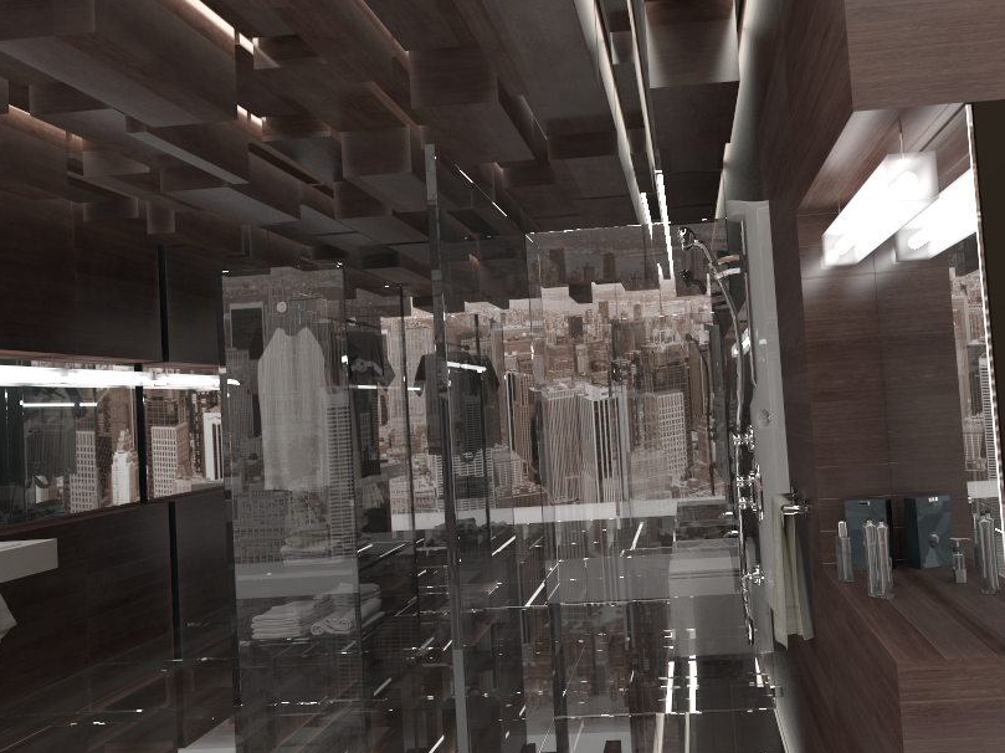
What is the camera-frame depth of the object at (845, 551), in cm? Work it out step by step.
Edge pixels: (841, 520), (846, 581)
Physical span parallel to the image plane ≈ 14.5 cm
Apparent span = √((846 − 841)² + (581 − 520)²) = 61 px
Focal length ≈ 1100 px
Distance = focal length × physical span / apparent span = 1100 × 14.5 / 61 = 261.5 cm
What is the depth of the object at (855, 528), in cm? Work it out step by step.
Edge pixels: (865, 497), (865, 571)
Physical span parallel to the image plane ≈ 18.5 cm
Apparent span = 571 − 497 = 74 px
Distance = focal length × physical span / apparent span = 1100 × 18.5 / 74 = 275.0 cm
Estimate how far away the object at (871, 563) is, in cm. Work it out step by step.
Edge pixels: (869, 519), (875, 597)
Physical span parallel to the image plane ≈ 17.1 cm
Apparent span = √((875 − 869)² + (597 − 519)²) = 78 px
Distance = focal length × physical span / apparent span = 1100 × 17.1 / 78 = 241.2 cm
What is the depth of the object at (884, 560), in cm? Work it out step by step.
Edge pixels: (881, 521), (887, 599)
Physical span parallel to the image plane ≈ 16.6 cm
Apparent span = √((887 − 881)² + (599 − 521)²) = 78 px
Distance = focal length × physical span / apparent span = 1100 × 16.6 / 78 = 234.1 cm
